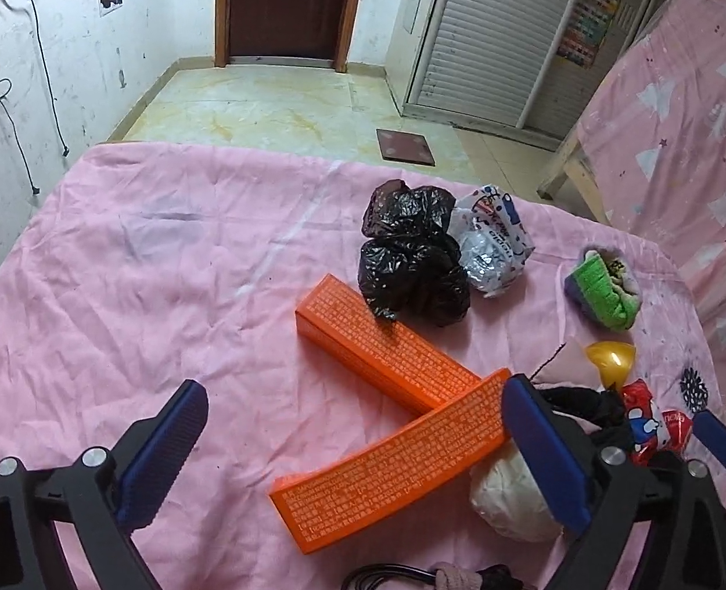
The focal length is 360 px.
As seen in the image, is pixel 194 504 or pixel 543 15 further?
pixel 543 15

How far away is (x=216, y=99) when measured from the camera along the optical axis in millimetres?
1655

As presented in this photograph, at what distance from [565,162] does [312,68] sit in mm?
1714

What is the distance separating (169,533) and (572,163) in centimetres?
183.7

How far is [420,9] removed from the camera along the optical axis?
1.38 metres

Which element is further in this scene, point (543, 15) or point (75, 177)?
point (543, 15)

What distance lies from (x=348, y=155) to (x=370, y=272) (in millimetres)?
1507

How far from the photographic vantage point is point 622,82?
101.9cm

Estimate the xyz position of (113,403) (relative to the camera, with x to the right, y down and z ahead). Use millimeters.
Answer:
(-108, 49, 123)

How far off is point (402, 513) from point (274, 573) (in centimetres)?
5.7

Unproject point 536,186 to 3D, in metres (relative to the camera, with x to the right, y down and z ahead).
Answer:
(0.949, -0.580, 1.714)

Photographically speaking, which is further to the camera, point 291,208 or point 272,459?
point 291,208

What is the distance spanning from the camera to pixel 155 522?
0.330 feet

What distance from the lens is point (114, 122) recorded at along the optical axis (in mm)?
1236

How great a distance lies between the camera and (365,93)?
193.8 cm

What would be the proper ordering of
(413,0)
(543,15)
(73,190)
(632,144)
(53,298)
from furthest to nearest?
1. (413,0)
2. (543,15)
3. (632,144)
4. (73,190)
5. (53,298)

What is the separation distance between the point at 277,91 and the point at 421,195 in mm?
2040

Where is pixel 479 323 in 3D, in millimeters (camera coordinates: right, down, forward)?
(63, 16, 187)

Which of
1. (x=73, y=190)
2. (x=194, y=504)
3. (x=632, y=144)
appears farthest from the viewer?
(x=632, y=144)

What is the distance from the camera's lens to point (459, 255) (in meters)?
0.18

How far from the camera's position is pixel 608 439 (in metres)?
0.12

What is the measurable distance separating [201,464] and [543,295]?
210 mm

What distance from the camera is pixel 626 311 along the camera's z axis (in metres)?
0.18
